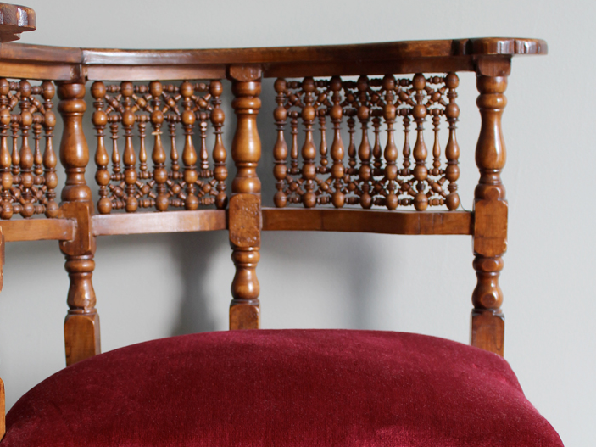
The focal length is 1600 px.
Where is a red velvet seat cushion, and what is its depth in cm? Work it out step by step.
Position in the image: (286, 424)
Endpoints: (10, 424), (557, 435)
Size in the image = sqrt((557 - 10)**2 + (435 - 424)**2) = 547 px
True size ~ 43.7 cm
Distance = focal length * true size / size in the image = 1600 * 43.7 / 547 = 127.8 cm
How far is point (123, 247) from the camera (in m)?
1.898
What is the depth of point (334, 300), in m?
1.880
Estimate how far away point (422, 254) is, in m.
1.846
